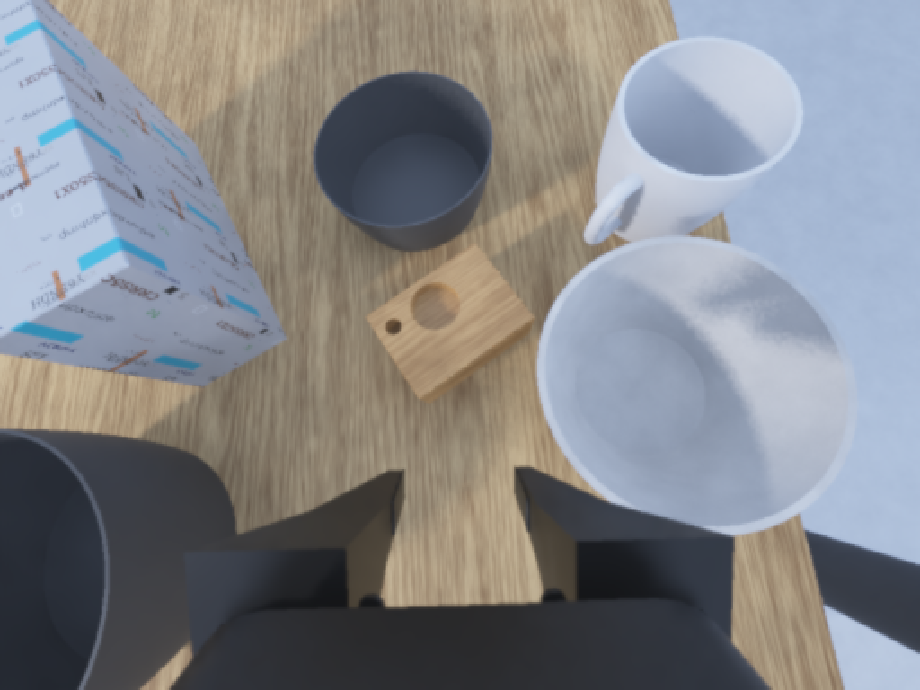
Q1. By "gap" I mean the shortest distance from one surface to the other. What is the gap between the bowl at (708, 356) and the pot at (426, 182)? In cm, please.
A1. 9.4

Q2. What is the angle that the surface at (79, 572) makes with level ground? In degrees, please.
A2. 0

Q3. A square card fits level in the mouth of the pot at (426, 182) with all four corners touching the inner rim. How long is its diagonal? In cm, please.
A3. 12.6

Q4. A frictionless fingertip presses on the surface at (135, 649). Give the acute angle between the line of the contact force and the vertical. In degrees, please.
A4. 88

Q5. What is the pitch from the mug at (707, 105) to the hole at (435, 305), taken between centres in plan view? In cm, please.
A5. 19.0

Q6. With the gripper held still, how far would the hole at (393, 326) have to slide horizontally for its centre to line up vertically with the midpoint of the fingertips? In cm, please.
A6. 10.3

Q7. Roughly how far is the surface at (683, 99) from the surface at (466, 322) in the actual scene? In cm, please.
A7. 21.7

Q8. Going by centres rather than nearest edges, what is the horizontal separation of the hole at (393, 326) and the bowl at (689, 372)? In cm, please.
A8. 17.1

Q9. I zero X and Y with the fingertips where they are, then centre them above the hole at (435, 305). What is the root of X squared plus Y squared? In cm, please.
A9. 10.5

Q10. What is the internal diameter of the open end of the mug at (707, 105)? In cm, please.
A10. 9.3

